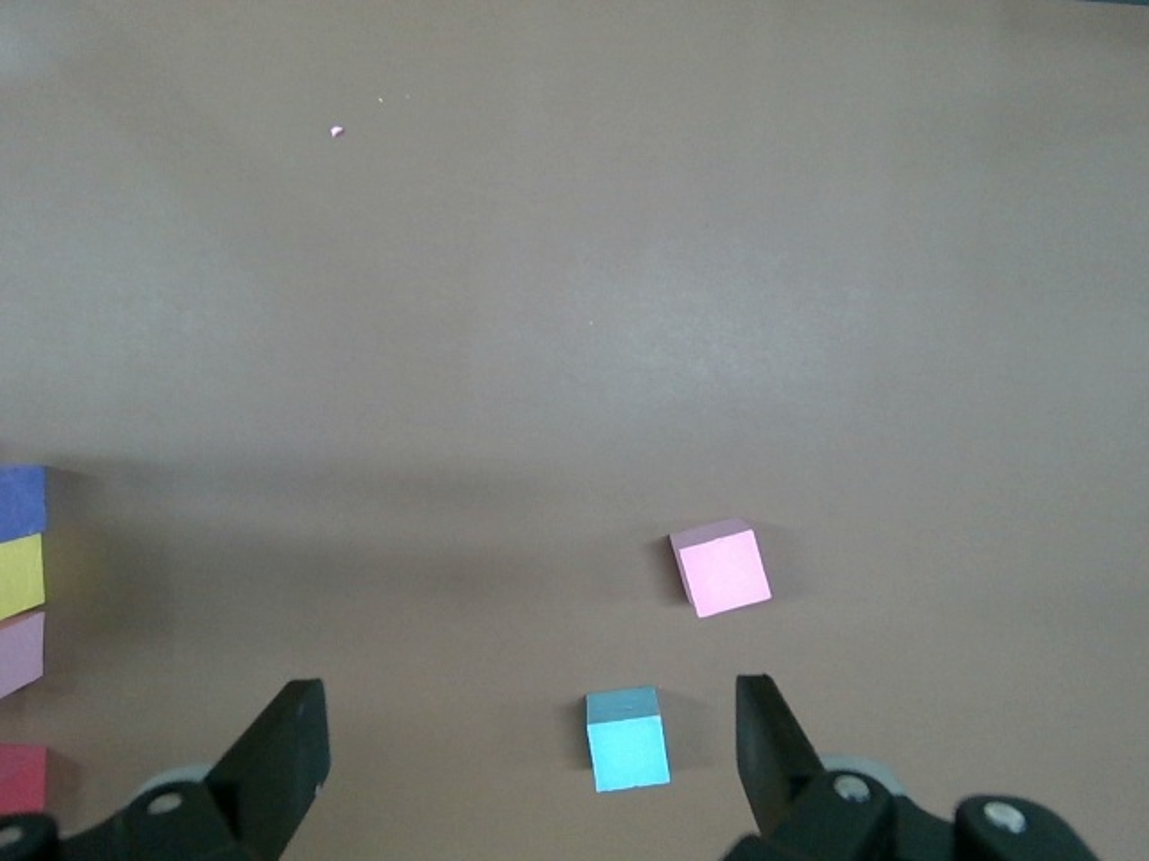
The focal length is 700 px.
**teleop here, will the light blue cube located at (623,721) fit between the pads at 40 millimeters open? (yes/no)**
no

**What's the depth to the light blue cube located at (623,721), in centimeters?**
57.1 centimeters

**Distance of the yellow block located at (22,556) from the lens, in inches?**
23.1 inches

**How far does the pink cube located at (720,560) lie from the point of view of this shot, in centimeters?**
55.9 centimeters

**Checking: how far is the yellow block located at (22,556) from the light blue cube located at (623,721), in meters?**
0.529 meters

